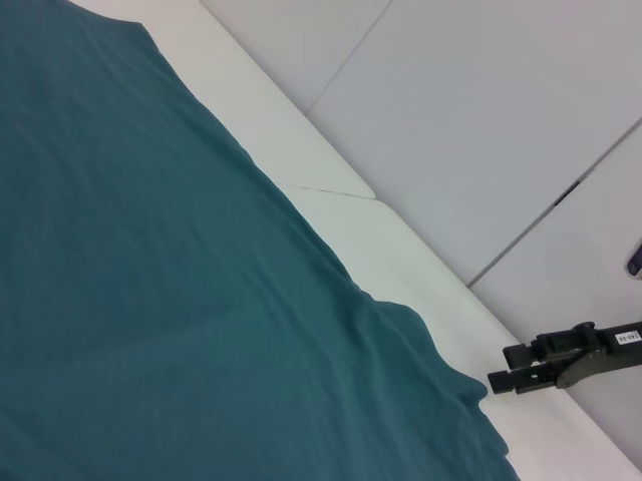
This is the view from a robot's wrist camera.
The range from the camera to the point at column 347, row 238 is 26.8 inches.
The point at column 187, row 455 sits 11.8 inches from the camera.
The point at column 410, row 119 sits 35.0 inches from the camera.
The point at column 583, row 440 has a depth from the camera of 27.2 inches.
Depth comparison of the point at column 379, row 227 and the point at column 98, row 51: the farther is the point at column 379, row 227.
The estimated depth of the point at column 534, row 158 from the camera is 31.7 inches.
The point at column 347, row 238 and the point at column 187, row 455 are 16.1 inches apart.
